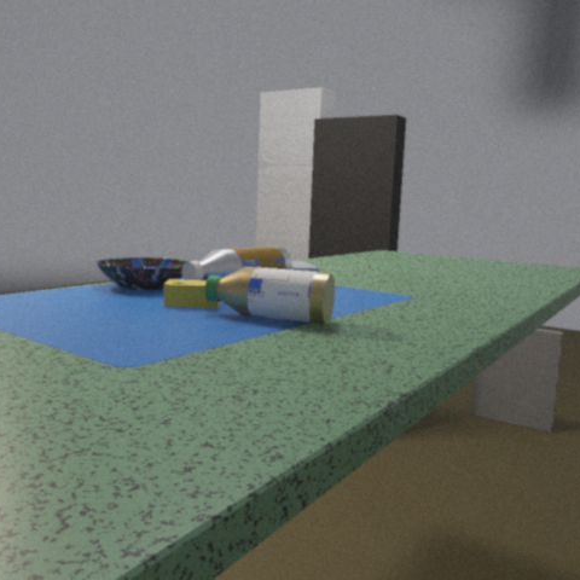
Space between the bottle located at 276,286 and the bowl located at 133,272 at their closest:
0.133m
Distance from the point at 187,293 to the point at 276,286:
0.133m
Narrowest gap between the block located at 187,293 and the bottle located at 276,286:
0.012m
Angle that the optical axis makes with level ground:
9 deg
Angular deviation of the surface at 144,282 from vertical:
49 deg
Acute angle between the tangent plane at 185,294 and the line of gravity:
0 deg
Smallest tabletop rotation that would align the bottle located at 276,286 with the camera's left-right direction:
17 deg
